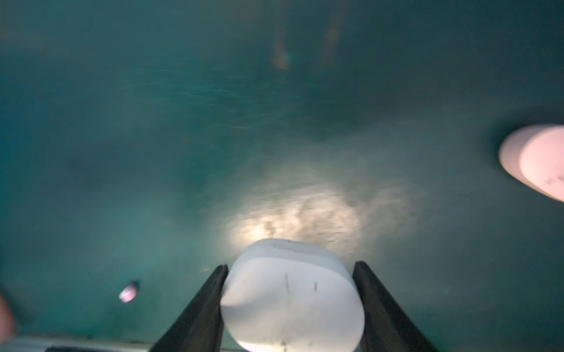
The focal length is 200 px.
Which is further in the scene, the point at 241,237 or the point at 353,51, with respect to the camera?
the point at 241,237

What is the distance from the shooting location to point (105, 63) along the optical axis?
0.236m

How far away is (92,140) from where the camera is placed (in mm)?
266

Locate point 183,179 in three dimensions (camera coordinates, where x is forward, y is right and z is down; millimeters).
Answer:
(242, -123, 22)

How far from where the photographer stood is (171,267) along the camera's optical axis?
10.98 inches

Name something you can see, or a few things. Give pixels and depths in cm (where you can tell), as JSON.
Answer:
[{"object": "white pebble-shaped charging case", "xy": [293, 296], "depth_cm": 7.7}, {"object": "peach-pink case", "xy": [536, 162]}]

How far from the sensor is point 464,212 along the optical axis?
0.174 m

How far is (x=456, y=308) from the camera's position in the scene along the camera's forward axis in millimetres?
194

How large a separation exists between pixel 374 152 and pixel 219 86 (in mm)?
166

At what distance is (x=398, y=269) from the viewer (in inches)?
7.84

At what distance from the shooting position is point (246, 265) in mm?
83

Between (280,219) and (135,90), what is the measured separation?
221mm

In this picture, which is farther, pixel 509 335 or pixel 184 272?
pixel 184 272

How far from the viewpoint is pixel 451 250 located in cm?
18.3

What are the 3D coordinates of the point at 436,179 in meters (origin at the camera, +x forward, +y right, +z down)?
(0.174, 0.134, 0.016)

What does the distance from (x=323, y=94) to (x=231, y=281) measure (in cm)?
15.6

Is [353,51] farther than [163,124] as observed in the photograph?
No

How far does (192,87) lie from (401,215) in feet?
0.803
